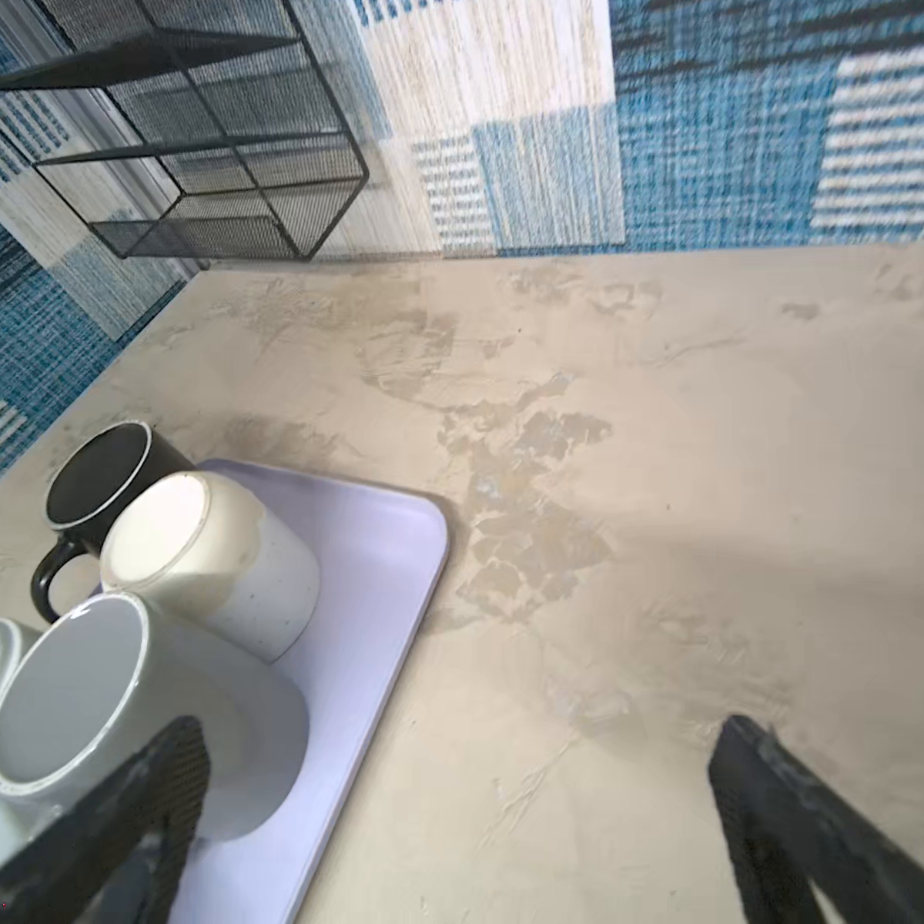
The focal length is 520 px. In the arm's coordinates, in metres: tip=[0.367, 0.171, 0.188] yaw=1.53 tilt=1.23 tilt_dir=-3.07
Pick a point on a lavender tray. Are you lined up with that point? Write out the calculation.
Lavender tray: at (370, 544)
Where the gripper would land if it went straight down: (588, 870)
Gap right in the picture ≈ -0.114 m
Gap up in the picture ≈ 0.168 m
Picture right, in the arm's axes = (cos(yaw), sin(yaw)) = (cos(1.53), sin(1.53)) = (0.041, 0.999)
Picture up, in the arm's axes = (-sin(yaw), cos(yaw)) = (-0.999, 0.041)
Move = gap right × picture right + gap up × picture up = -0.114 × (0.041, 0.999) + 0.168 × (-0.999, 0.041) = (-0.173, -0.107) m
Target = tip + move = (0.367, 0.171) + (-0.173, -0.107) = (0.194, 0.064) m
Length of the move = √((-0.173)² + (-0.107)²) = 0.203 m
Lined up (within 0.02 m)? 0.203 ≥ 0.02, so no
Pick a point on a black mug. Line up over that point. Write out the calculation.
Black mug: at (95, 480)
Where the gripper would land if it went straight down: (588, 870)
Gap right in the picture ≈ -0.259 m
Gap up in the picture ≈ 0.185 m
Picture right, in the arm's axes = (cos(yaw), sin(yaw)) = (cos(1.53), sin(1.53)) = (0.041, 0.999)
Picture up, in the arm's axes = (-sin(yaw), cos(yaw)) = (-0.999, 0.041)
Move = gap right × picture right + gap up × picture up = -0.259 × (0.041, 0.999) + 0.185 × (-0.999, 0.041) = (-0.195, -0.251) m
Target = tip + move = (0.367, 0.171) + (-0.195, -0.251) = (0.172, -0.080) m
Length of the move = √((-0.195)² + (-0.251)²) = 0.318 m
Lined up already (within 0.02 m)? 0.318 ≥ 0.02, so no
